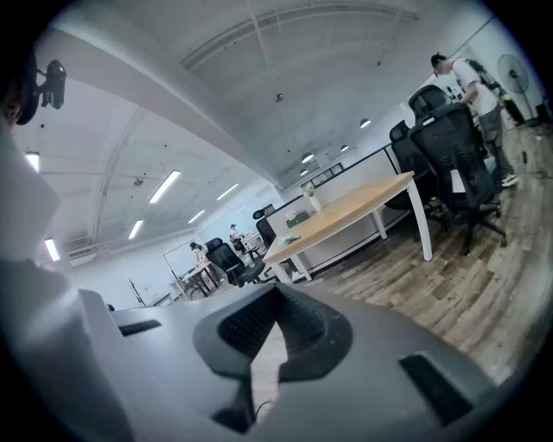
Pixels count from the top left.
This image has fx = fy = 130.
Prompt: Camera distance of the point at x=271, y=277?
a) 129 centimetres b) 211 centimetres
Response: b) 211 centimetres

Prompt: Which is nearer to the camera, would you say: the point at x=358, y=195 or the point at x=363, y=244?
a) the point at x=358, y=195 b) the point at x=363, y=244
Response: a) the point at x=358, y=195

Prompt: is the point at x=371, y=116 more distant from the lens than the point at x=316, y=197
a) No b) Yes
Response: b) Yes

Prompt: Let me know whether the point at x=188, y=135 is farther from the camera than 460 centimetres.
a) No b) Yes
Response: a) No

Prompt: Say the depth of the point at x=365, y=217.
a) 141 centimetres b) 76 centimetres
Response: a) 141 centimetres

